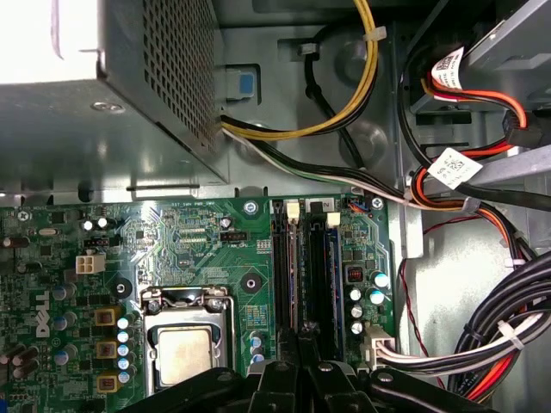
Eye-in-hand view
Input: For this image, determine the depth of the CPU socket at (182, 354). (Unit: mm)
Output: 189 mm
Input: Please determine how far apart the motherboard at (172, 233) and the CPU socket at (182, 354) are. (Unit: mm)
Output: 68 mm
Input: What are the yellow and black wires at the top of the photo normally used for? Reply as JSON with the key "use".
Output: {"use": "carrying electrical power"}
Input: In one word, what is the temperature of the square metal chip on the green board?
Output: Unknown
Input: What is the distance between the camera and the motherboard at (172, 233)? (Unit: mm)
Output: 198 mm
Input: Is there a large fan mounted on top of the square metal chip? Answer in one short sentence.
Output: No, there is no fan on top of the chip.
